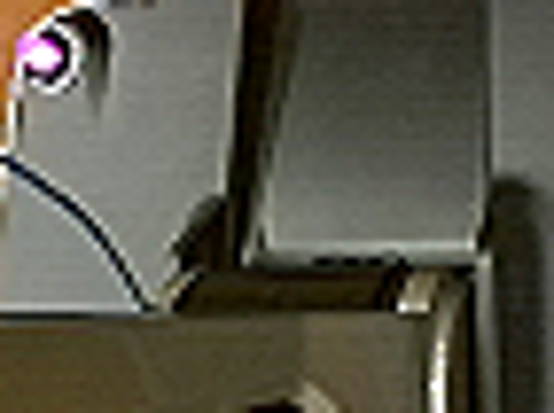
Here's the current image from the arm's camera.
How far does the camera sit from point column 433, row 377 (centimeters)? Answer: 32.2 centimeters
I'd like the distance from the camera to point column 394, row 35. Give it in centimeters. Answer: 50.9 centimeters
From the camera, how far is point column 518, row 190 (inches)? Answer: 15.7 inches
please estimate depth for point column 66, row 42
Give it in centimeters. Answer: 60.9 centimeters
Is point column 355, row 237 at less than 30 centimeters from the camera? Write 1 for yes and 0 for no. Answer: 0
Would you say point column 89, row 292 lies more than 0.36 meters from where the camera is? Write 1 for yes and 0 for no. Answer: 1
